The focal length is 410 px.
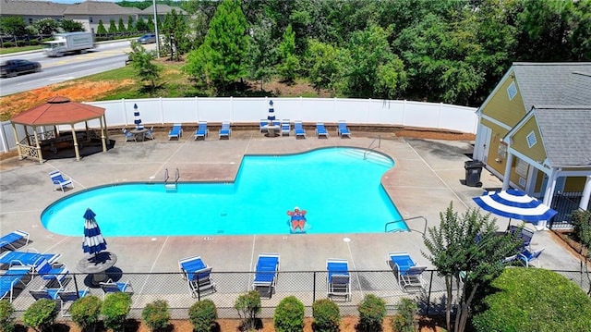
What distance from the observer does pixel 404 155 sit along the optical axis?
23578 mm

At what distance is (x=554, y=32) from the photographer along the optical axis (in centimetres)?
2902

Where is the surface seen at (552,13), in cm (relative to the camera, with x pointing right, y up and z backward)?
(1675, 992, -2650)

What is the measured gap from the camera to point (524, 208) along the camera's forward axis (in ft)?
43.1

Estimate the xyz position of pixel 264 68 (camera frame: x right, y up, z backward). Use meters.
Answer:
(-2.58, 8.08, -33.91)

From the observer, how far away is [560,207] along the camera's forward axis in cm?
1595

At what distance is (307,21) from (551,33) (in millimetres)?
21105

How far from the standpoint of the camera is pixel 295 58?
3494 cm

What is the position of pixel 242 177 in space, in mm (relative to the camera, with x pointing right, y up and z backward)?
(-2834, -591, -21719)

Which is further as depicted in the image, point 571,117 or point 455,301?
point 571,117

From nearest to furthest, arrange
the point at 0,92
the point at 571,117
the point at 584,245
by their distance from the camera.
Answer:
the point at 584,245, the point at 571,117, the point at 0,92

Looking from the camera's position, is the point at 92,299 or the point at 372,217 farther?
the point at 372,217

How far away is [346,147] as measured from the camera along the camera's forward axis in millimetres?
25328

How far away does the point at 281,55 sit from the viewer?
3469cm

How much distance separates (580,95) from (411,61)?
15.6 meters

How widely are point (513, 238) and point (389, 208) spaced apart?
8.57m

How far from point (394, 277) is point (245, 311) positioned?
4709mm

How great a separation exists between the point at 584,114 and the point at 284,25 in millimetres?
30266

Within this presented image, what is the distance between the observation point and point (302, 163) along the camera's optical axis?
23.7 m

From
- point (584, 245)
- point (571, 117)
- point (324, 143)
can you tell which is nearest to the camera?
point (584, 245)

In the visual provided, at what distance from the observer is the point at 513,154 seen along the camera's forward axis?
17422 mm

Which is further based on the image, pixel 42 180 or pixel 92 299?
pixel 42 180

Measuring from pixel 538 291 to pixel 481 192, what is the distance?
9164mm
